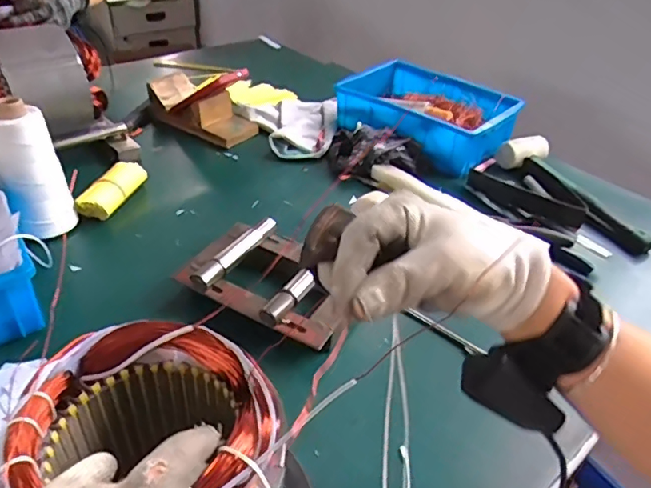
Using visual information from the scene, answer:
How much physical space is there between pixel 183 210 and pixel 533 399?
21.21 inches

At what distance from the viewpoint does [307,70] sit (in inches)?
51.80

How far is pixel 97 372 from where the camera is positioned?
31.5 cm

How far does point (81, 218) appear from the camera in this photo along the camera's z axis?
703 mm

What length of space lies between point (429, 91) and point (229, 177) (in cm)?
42.5

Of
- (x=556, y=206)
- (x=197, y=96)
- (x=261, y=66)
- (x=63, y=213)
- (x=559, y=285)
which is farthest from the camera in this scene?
(x=261, y=66)

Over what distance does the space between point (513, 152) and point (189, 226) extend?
558 millimetres

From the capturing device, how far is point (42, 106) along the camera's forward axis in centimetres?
75.0

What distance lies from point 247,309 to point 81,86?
47.5cm

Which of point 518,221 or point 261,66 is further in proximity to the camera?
point 261,66

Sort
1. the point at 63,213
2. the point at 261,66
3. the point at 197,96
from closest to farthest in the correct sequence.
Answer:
the point at 63,213 → the point at 197,96 → the point at 261,66

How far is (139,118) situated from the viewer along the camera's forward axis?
0.988 metres

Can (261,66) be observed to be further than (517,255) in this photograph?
Yes

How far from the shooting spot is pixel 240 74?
0.887 meters

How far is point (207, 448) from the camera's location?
0.233m

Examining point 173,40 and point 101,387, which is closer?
point 101,387

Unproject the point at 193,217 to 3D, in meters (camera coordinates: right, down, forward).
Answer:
(-0.188, -0.038, 0.733)

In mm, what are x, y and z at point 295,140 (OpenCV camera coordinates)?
(-52, -180, 896)

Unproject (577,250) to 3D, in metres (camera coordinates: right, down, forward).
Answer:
(0.340, 0.008, 0.698)

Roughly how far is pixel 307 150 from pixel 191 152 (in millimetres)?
211

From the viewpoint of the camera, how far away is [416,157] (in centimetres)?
86.5

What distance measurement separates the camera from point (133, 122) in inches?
38.68

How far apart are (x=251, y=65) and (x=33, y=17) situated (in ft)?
1.951
